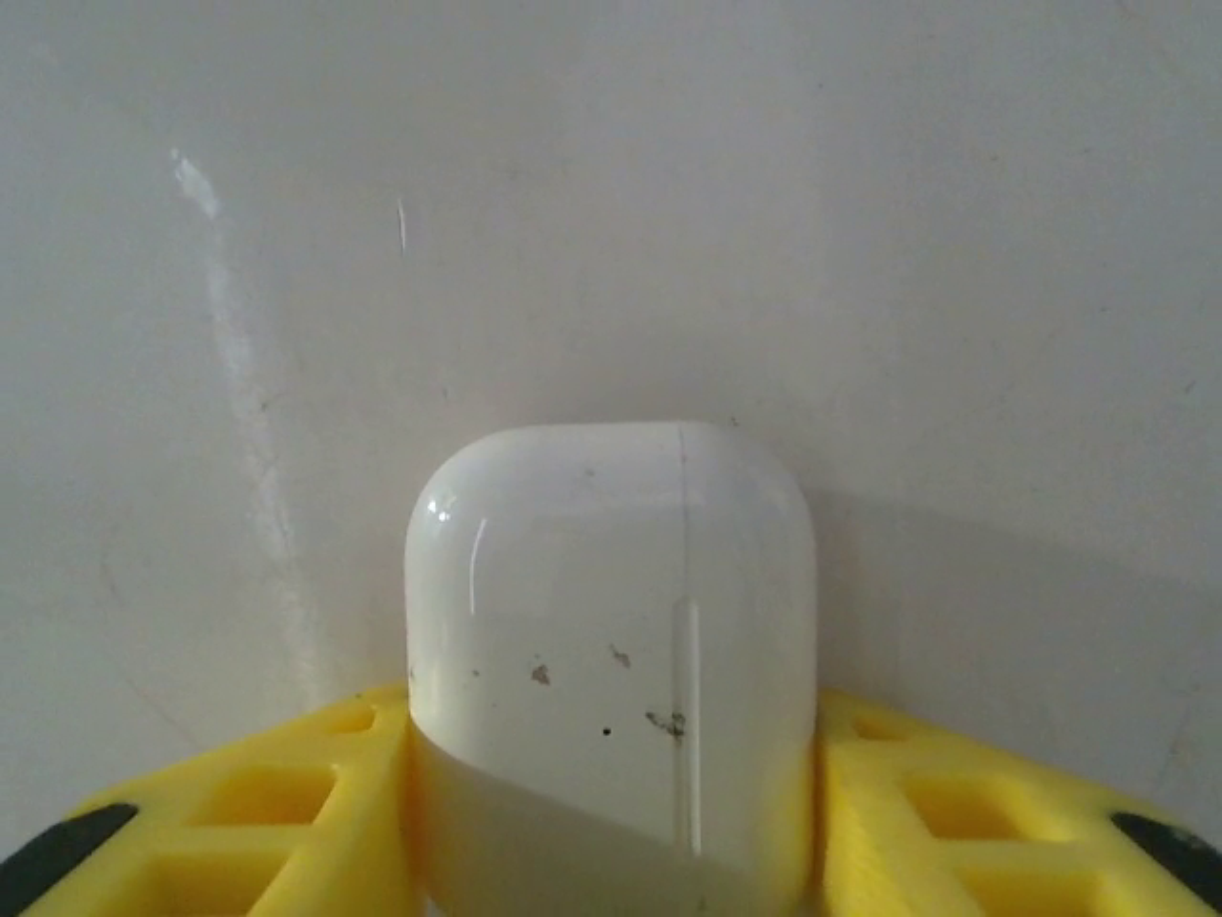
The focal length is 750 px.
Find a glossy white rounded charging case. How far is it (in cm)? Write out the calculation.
Pixel: (613, 577)
Edge pixels: (409, 668), (814, 668)
Size in pixels = 814 - 409 = 405 px
Real size ≈ 4.2 cm
Depth = focal length · real size / size in pixels = 750 · 4.2 / 405 = 7.8 cm
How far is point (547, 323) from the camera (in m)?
0.09
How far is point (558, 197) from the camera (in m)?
0.09
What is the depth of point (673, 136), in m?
0.09
